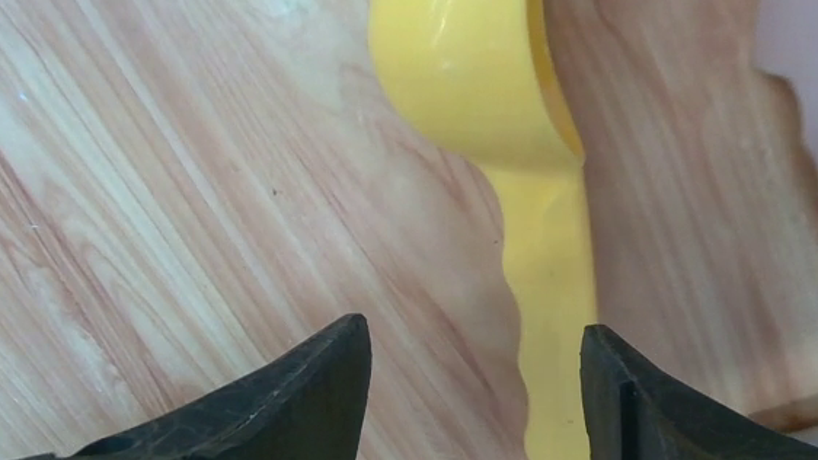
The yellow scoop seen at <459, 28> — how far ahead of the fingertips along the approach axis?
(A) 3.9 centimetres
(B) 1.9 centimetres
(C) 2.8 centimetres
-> (A) 3.9 centimetres
